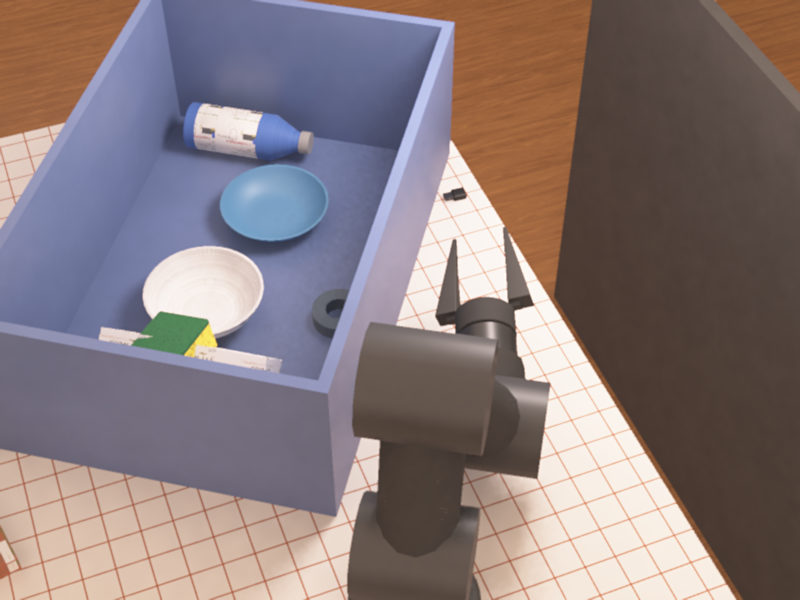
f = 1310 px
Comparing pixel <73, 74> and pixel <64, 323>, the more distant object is pixel <73, 74>.
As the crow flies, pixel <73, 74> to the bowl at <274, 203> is 1.5 m.
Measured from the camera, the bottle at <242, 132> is 1.7 m away.
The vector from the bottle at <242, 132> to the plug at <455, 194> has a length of 0.3 m.
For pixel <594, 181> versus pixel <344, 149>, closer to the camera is pixel <344, 149>.
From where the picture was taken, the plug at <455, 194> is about 1.7 m away.
